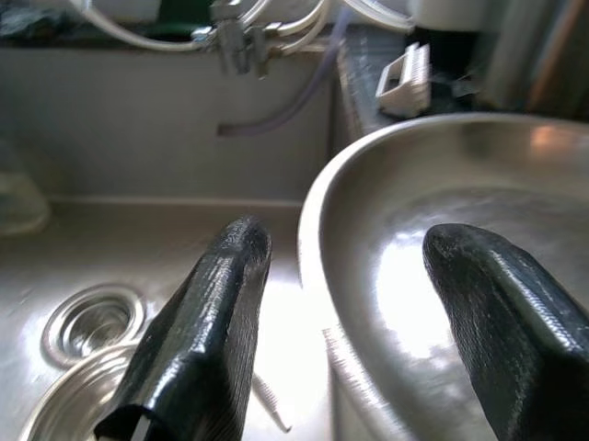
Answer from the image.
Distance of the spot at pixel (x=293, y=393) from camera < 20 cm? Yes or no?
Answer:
No
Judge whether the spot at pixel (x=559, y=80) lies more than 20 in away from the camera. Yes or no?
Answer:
No
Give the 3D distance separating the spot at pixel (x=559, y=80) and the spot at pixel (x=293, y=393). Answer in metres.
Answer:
0.336 m
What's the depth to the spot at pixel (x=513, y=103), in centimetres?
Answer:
24.2 cm
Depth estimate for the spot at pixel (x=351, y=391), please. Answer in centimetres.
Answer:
8.7 cm
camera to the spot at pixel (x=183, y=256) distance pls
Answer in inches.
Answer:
19.2 in
